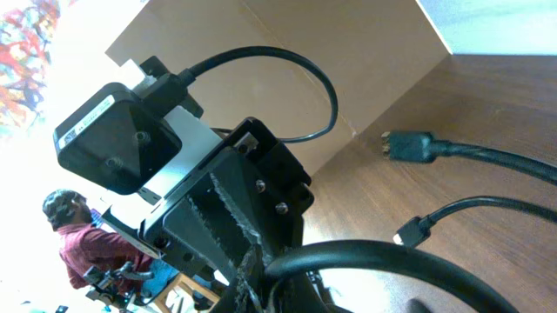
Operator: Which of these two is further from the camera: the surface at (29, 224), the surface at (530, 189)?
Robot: surface at (29, 224)
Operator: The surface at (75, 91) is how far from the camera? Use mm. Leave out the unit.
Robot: 2310
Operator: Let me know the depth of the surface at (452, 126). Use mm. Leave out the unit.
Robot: 704
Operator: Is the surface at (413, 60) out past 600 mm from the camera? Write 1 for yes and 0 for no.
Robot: 1
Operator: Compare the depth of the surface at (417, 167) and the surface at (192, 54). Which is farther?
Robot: surface at (192, 54)
